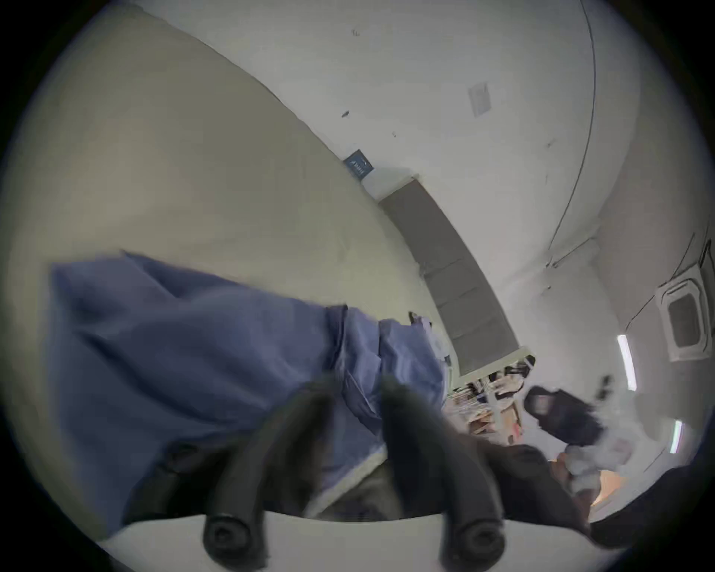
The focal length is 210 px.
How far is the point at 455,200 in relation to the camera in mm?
1539

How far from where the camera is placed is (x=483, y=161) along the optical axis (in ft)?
4.043

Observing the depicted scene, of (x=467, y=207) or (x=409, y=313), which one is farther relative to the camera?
(x=467, y=207)

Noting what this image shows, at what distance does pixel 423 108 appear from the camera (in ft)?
2.775

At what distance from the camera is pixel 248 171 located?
0.217 metres

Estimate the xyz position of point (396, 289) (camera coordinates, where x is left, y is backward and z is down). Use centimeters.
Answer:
(-10.7, -57.9, 0.6)

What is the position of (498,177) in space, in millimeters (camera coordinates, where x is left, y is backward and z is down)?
(-1193, -1391, -934)

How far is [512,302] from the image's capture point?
4.134 meters

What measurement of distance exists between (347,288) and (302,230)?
0.349ft

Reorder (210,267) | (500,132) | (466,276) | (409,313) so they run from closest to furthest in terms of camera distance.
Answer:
(210,267), (409,313), (466,276), (500,132)

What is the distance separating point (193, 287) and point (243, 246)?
7.1cm

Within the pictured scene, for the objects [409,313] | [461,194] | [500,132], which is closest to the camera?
[409,313]

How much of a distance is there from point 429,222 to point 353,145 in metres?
0.586

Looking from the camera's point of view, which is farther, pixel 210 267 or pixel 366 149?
pixel 366 149

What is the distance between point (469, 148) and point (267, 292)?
1.592 m

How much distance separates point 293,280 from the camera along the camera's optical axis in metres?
0.213

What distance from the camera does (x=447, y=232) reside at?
0.982 m

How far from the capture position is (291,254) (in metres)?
0.228

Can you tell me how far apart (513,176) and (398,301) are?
1.870 metres

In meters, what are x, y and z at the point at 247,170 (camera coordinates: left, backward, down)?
(0.138, -0.215, -0.145)

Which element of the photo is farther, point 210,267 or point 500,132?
point 500,132

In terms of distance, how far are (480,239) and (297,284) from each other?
8.189 ft

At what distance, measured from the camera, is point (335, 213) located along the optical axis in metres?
0.437
